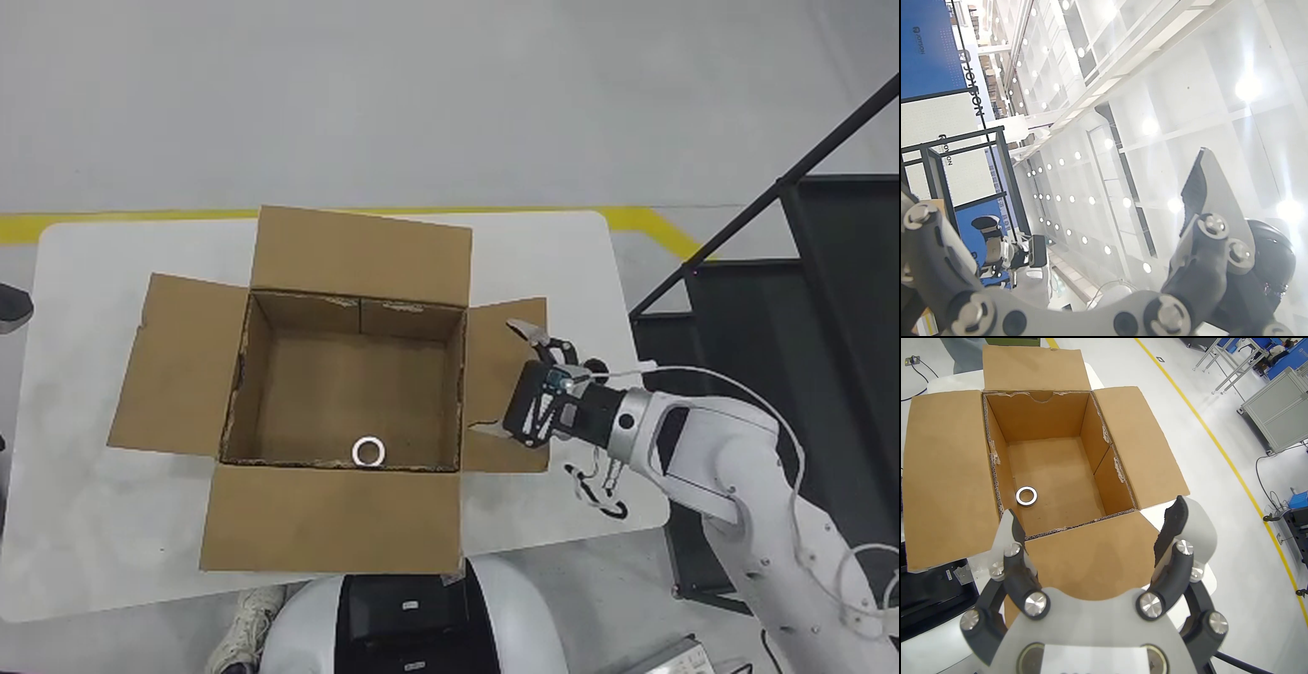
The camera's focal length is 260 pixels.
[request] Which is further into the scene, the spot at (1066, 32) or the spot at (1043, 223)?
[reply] The spot at (1043, 223), by depth.
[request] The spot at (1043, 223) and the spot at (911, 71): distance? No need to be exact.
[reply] Around 4.6 meters.
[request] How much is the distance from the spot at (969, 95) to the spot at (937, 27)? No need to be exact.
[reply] About 1.0 meters.
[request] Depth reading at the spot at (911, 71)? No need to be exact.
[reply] Depth: 2.8 meters.
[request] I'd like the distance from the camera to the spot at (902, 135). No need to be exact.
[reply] About 2.8 meters from the camera.
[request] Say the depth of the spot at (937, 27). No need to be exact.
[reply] 2.9 meters or so.
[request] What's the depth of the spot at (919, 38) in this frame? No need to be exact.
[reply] The camera is 2.8 meters from the spot at (919, 38).
